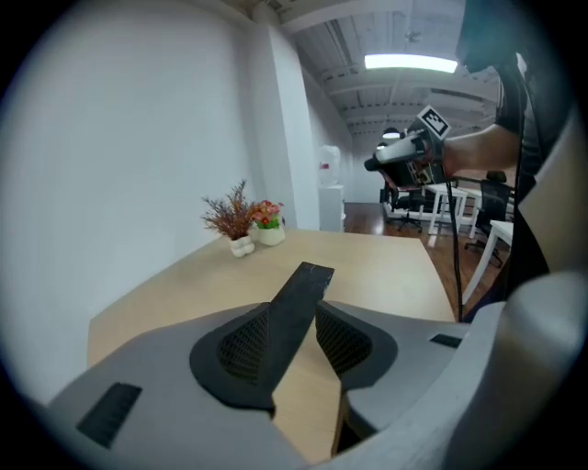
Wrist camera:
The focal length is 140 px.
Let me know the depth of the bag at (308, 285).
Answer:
36.7 cm
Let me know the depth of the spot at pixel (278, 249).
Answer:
57.3 cm
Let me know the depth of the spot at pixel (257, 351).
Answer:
7.5 cm
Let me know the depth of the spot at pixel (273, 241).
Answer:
60.0 cm
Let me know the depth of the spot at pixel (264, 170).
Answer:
108.1 cm
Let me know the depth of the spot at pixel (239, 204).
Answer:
48.6 cm
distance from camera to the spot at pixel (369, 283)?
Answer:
32.9 cm
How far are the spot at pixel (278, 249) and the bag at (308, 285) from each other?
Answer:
24.1 cm
